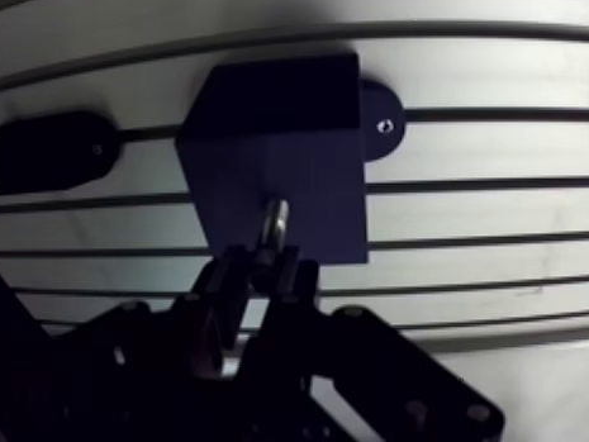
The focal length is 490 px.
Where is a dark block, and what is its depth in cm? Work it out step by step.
Location: (269, 142)
Endpoints: (182, 167), (362, 158)
Span in pixels = sqrt((362 - 182)**2 + (167 - 158)**2) = 180 px
Real span ~ 7.3 cm
Distance = focal length * real span / span in pixels = 490 * 7.3 / 180 = 19.9 cm
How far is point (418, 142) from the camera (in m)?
0.27
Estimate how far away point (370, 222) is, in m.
0.31
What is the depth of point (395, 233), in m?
0.31
